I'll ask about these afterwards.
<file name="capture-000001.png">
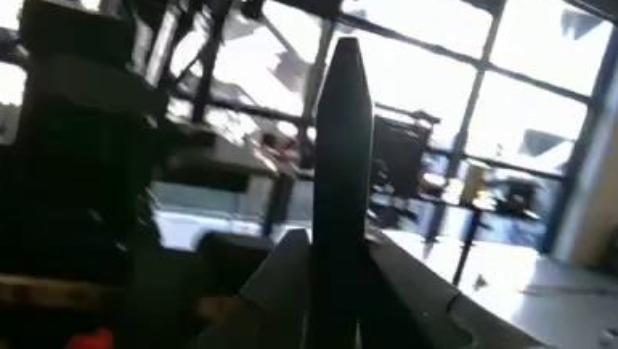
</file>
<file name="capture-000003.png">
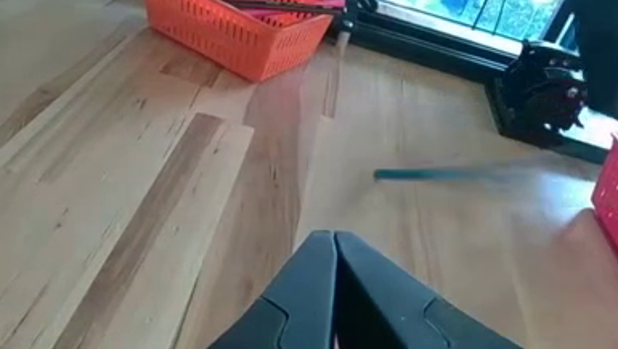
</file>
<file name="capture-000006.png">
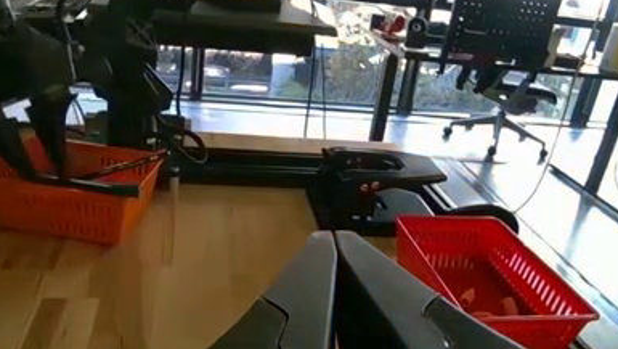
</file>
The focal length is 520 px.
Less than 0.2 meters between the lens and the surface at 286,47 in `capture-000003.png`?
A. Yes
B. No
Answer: B
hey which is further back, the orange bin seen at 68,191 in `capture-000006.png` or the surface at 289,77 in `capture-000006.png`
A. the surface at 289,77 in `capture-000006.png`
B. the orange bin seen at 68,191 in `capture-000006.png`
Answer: A
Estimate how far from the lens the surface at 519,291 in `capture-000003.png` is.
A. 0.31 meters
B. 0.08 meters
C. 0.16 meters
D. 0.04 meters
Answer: A
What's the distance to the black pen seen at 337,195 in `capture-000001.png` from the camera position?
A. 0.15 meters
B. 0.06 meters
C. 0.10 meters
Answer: C
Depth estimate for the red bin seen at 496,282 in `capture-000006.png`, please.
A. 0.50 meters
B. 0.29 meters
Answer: A
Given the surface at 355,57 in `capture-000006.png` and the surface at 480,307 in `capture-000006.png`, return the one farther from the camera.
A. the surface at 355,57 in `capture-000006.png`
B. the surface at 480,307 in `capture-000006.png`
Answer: A
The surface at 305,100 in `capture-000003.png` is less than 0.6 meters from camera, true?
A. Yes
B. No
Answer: A
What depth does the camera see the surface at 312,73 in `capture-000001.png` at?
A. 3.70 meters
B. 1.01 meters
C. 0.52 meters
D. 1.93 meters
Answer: A
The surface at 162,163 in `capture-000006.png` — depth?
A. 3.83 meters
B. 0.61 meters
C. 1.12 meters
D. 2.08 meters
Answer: B
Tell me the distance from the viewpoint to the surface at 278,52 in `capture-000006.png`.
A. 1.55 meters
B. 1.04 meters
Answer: B
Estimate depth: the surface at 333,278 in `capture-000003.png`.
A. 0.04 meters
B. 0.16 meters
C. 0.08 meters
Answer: C
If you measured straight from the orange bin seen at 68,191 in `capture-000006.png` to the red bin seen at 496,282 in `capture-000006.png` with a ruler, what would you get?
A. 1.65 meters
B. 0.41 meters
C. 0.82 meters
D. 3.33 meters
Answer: B
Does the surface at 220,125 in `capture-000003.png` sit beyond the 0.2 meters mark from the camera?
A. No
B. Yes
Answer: B
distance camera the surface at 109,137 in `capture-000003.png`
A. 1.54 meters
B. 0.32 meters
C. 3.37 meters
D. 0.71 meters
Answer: B
